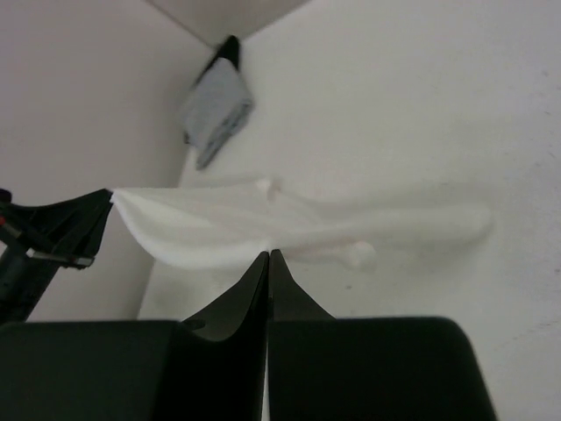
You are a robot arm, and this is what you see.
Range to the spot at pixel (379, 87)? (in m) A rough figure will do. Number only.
0.44
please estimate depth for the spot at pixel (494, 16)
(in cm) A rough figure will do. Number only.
35
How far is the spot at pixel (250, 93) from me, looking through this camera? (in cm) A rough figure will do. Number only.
68
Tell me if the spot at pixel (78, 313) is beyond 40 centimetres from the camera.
yes
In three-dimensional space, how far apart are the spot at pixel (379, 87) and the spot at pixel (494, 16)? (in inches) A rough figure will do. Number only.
5
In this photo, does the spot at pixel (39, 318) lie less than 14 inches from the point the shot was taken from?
no
